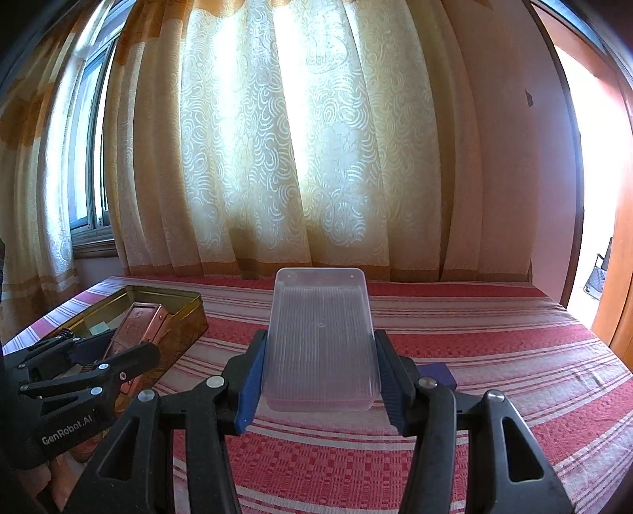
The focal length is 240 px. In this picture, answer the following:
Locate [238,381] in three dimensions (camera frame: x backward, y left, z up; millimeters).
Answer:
(-77, 29, -39)

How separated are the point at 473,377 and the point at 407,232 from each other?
30.1cm

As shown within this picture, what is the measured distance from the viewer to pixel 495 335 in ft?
0.891

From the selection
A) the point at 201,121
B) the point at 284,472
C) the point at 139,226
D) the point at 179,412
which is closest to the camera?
the point at 179,412

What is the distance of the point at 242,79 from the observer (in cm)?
35.5

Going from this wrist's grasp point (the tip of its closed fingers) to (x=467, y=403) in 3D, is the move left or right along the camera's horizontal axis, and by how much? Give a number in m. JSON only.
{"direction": "right", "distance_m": 0.051}

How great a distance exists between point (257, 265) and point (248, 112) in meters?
0.319

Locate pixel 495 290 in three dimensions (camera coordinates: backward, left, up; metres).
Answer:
(-0.401, -0.358, -0.036)

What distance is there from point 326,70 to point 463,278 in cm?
49.3

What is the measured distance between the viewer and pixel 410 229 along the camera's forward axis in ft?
1.431

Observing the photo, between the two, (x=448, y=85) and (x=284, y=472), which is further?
(x=448, y=85)

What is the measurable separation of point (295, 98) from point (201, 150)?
21.0cm

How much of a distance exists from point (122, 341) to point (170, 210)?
0.424 m

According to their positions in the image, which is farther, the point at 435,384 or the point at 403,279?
the point at 403,279

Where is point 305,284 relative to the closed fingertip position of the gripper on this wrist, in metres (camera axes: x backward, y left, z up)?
(-0.004, 0.009, 0.030)

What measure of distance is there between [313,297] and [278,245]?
1.172ft

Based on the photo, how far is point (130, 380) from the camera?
10.6 cm

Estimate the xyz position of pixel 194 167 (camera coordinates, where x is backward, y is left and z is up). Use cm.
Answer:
(-40.7, 25.0, 21.0)

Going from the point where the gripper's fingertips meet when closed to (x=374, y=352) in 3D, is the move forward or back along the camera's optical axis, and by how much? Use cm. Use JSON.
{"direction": "back", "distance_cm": 2.4}

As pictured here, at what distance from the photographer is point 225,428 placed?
0.061 m

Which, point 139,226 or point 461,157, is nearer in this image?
point 461,157

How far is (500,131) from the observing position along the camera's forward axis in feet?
1.025

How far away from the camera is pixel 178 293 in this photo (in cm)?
33.2

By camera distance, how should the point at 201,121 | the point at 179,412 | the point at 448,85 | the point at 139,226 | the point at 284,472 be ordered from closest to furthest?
the point at 179,412
the point at 284,472
the point at 448,85
the point at 201,121
the point at 139,226

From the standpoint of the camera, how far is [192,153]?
395 mm

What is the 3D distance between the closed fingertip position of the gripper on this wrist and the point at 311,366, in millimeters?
29

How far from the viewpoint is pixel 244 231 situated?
0.499 metres
